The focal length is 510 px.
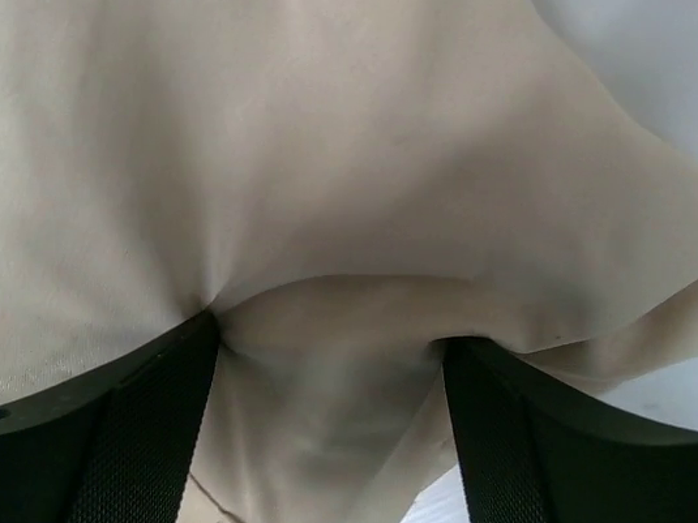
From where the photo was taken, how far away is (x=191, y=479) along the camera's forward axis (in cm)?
17.9

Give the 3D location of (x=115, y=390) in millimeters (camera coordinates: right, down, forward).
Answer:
(-41, 23, 88)

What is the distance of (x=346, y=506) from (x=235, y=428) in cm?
5.1

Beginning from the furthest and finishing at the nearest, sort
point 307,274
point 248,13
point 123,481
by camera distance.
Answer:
point 307,274, point 248,13, point 123,481

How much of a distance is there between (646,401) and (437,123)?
114mm

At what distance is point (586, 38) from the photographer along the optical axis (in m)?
0.11

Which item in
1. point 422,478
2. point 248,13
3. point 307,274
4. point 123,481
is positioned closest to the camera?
point 123,481

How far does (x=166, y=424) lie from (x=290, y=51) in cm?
8.7

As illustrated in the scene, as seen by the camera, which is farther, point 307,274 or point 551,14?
point 307,274

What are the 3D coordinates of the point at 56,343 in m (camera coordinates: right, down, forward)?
(-0.093, 0.026, 0.161)

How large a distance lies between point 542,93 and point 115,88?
0.10 m

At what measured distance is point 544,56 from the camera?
10.9 cm

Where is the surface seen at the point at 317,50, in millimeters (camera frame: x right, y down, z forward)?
(-7, -47, 114)

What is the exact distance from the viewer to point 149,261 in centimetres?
14.8

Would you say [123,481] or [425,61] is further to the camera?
[425,61]

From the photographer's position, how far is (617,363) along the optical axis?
0.15 m

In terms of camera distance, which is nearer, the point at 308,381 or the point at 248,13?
the point at 248,13

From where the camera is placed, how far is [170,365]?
4.41 inches

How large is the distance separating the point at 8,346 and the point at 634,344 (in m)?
0.19

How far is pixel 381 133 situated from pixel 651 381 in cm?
11.4

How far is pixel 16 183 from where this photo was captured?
5.50 inches

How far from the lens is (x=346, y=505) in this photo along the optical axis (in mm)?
182

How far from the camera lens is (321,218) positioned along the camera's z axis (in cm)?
13.2
